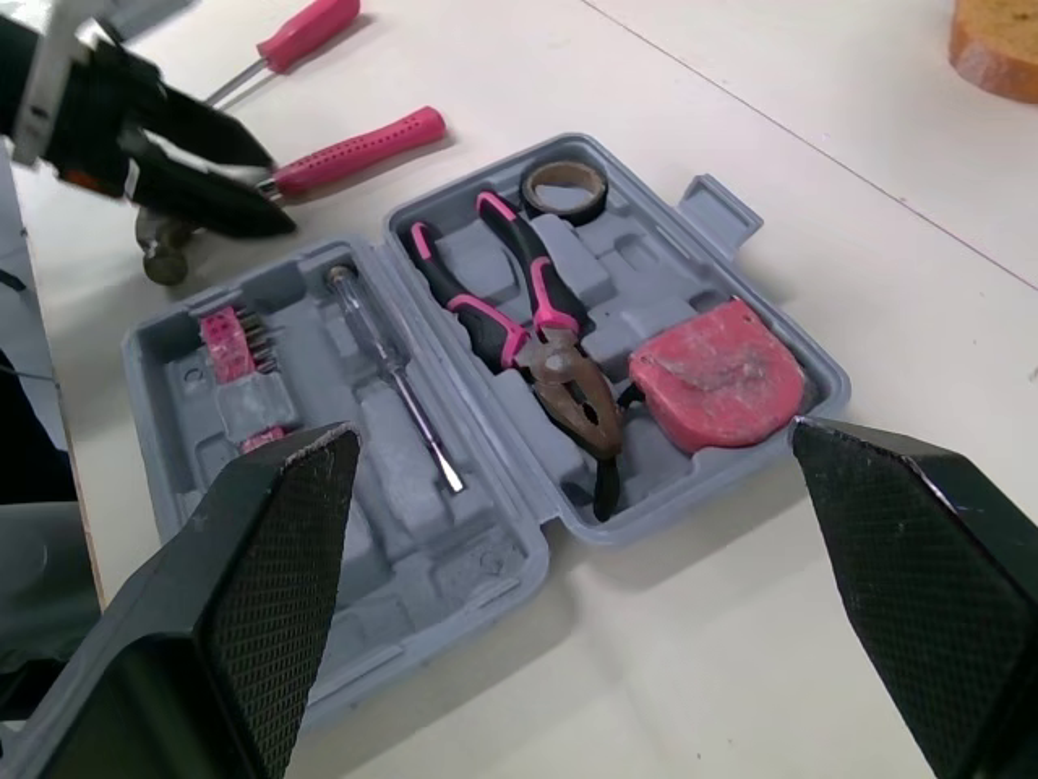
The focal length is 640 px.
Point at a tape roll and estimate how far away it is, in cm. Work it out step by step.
Position in the image: (571, 174)
Edges: (523, 183), (606, 199)
Span in the image = sqrt((606 - 523)**2 + (199 - 183)**2) = 85 px
True span ~ 4.3 cm
Distance from the camera = focal length * true span / span in the image = 640 * 4.3 / 85 = 32.4 cm
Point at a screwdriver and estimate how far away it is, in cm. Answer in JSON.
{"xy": [289, 47], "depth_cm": 43.0}
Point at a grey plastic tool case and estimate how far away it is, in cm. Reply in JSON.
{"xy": [438, 563], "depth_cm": 22.7}
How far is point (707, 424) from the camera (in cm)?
23.1
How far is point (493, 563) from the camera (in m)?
0.224
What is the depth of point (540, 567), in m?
0.213
